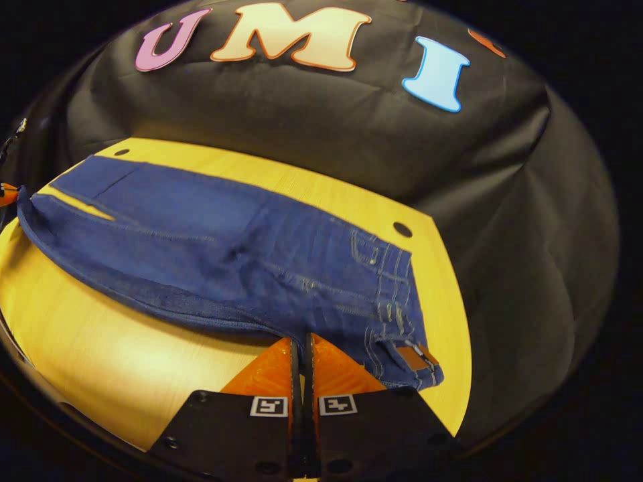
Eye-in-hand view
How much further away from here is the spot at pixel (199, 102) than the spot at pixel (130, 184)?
Roughly 9.1 cm

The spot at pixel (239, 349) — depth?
Roughly 19.1 cm

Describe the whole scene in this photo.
A pair of blue jeans is laid out on a yellowish wooden table, with a gripper with orange fingers reaching in from the bottom edge and part of another orange-tipped device at the left edge. Behind the table hangs dark fabric decorated with colorful letters, including a pink U, a cream M and a light blue I.

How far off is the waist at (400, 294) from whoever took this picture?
Roughly 32.1 cm

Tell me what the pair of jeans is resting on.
The jeans are lying on a light yellowish wooden table.

